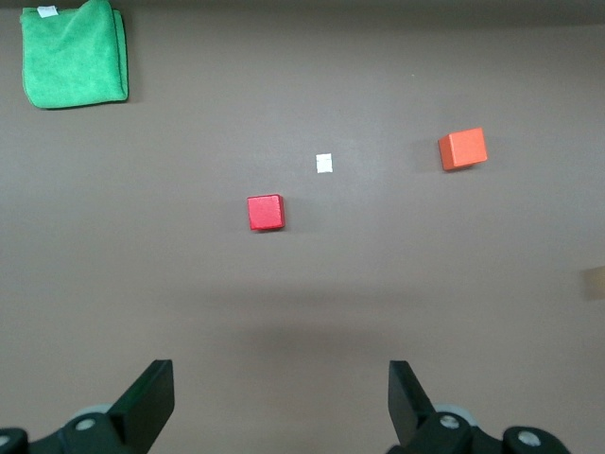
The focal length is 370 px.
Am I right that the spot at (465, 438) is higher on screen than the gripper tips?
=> No
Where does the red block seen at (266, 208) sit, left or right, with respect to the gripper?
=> Left
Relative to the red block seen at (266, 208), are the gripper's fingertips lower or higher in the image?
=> Lower
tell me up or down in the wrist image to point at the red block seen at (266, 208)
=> Up
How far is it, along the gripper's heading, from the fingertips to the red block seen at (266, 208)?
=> 39.3 cm
